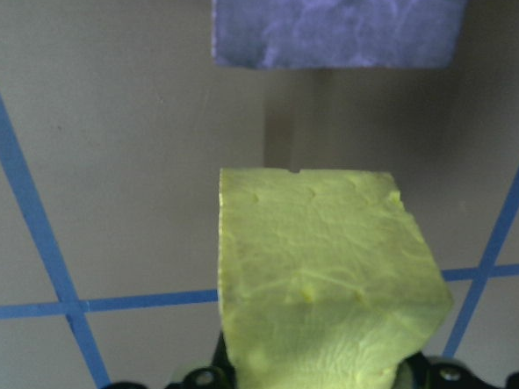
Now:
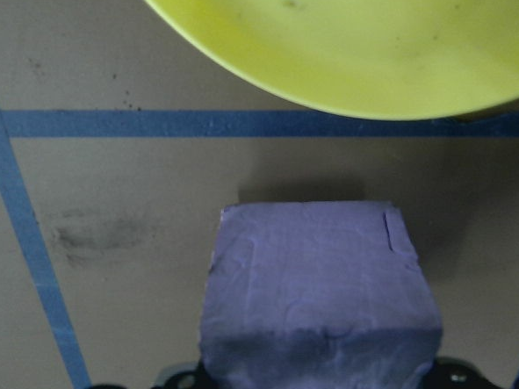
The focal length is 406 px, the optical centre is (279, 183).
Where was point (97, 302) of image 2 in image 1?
[13, 7]
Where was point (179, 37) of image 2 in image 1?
out of view
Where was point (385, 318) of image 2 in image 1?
moved
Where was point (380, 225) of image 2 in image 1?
moved
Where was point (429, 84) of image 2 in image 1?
out of view
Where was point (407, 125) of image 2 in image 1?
out of view
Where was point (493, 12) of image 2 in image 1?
out of view
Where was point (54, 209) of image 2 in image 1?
out of view
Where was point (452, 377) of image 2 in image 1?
on the gripper
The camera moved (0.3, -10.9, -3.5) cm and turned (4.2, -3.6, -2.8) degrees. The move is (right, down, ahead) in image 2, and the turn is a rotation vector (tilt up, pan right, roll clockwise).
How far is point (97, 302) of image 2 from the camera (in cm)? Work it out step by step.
Match in image 1: (13, 7)
Lens distortion: small
Corrected for the turn = (13, 7) rotated by (-4.2, 3.6, 2.8) degrees = (62, 36)
Shift in y = 36 − 302 = -266 px
Pixels from centre = 36 − 183 = -147 px
Depth = (focal length × move down − pixels from centre × move ahead) ÷ shift = (406 × (-10.9) − (-147) × (-3.5)) ÷ (-266) = (-4425.4 − 514.5) ÷ (-266) = -4939.9 ÷ (-266) = 18.6 cm
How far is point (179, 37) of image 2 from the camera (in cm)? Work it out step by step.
Match in image 1: out of view, so can't triangulate
Depth by eye ≈ 12.9 cm
